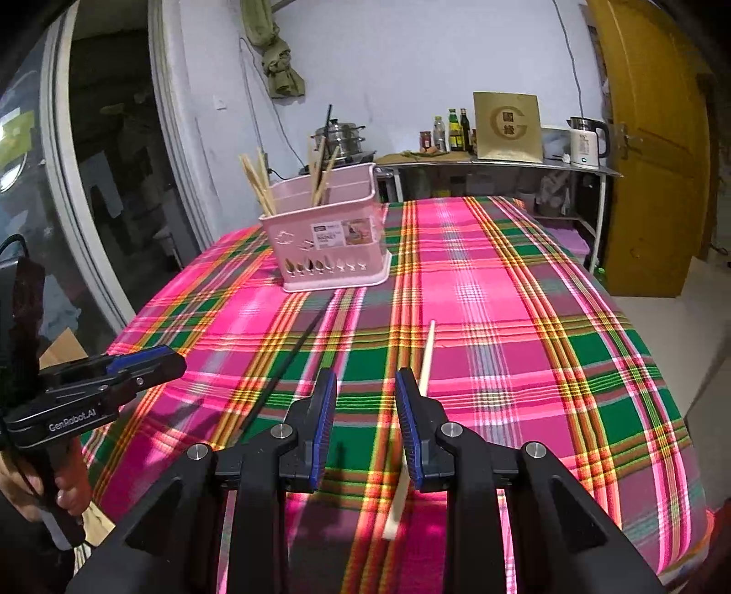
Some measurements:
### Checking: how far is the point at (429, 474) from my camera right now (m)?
approximately 0.061 metres

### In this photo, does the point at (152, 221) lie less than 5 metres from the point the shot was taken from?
yes

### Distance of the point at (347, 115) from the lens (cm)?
approximately 141.9 centimetres

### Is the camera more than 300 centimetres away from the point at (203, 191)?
no

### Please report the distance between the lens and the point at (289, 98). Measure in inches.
approximately 55.5 inches

